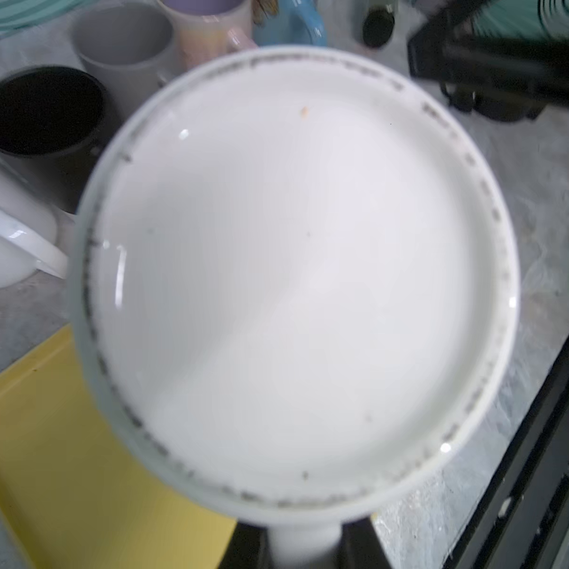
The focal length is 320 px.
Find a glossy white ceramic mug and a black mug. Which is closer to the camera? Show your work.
Glossy white ceramic mug: pixel (295, 267), depth ≈ 6.2 cm
Black mug: pixel (45, 117), depth ≈ 26.6 cm
Depths: 6.2 < 26.6
Answer: glossy white ceramic mug
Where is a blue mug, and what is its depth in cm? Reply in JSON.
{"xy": [285, 20], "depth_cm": 31.6}
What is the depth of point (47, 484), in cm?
23.0
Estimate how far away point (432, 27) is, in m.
0.120
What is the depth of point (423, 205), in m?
0.064
